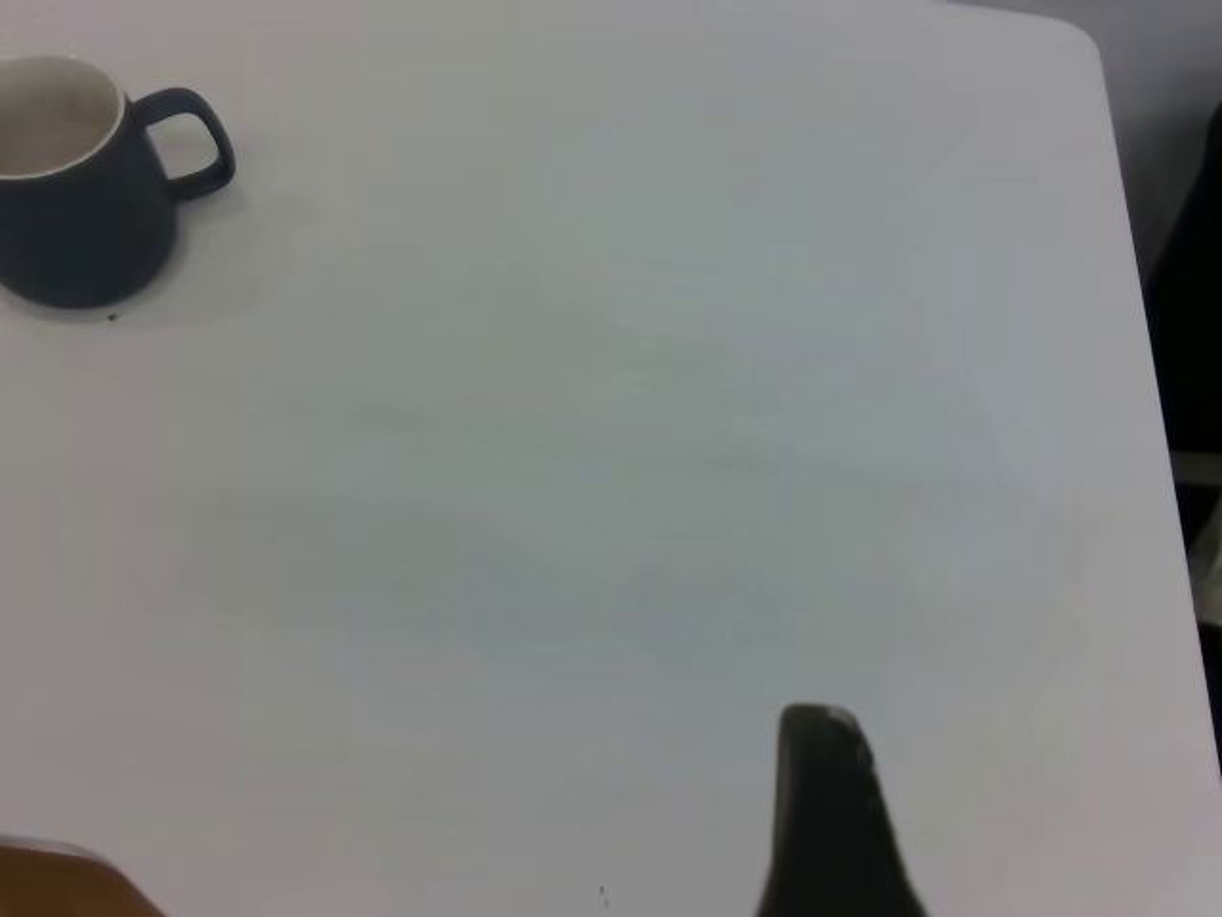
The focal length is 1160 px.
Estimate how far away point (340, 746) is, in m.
0.47
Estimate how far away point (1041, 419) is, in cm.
57.1
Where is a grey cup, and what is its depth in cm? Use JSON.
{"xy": [77, 191], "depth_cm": 49.2}
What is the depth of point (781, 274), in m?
0.60
